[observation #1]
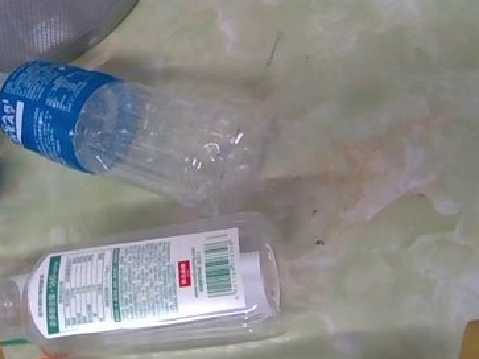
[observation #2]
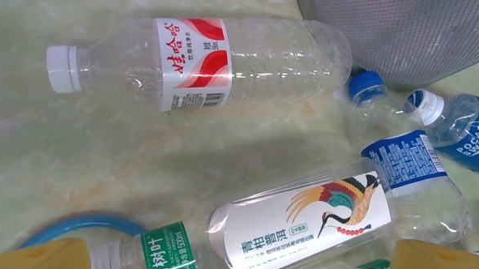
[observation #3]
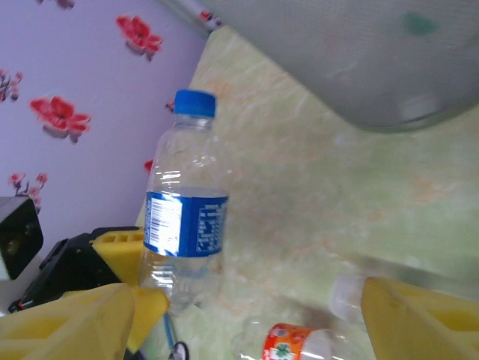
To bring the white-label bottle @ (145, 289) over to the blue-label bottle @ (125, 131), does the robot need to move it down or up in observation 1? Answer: Up
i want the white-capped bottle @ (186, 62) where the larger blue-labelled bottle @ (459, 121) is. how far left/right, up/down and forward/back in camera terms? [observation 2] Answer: Right 9.3 in, down 1.4 in and forward 2.9 in
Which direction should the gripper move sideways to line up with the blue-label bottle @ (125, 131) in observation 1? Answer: Left
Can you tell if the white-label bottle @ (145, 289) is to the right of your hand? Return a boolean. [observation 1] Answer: False
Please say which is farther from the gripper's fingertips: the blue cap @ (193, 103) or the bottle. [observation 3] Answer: The blue cap
